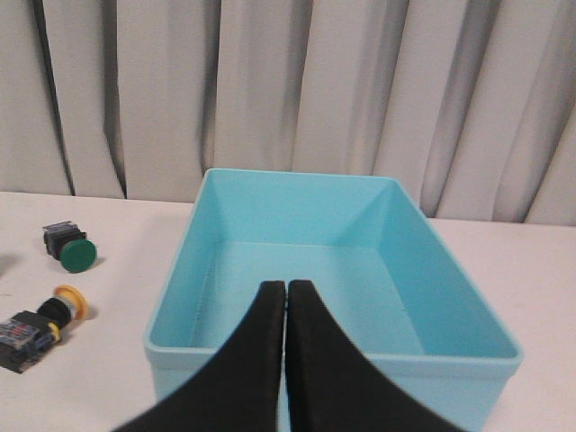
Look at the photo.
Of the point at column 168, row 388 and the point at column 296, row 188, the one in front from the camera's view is the point at column 168, row 388.
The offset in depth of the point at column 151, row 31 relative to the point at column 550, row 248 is -10 centimeters.
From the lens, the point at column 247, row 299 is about 48 centimeters away.
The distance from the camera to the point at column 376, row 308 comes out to 48 centimeters.
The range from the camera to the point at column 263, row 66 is 59 centimeters.
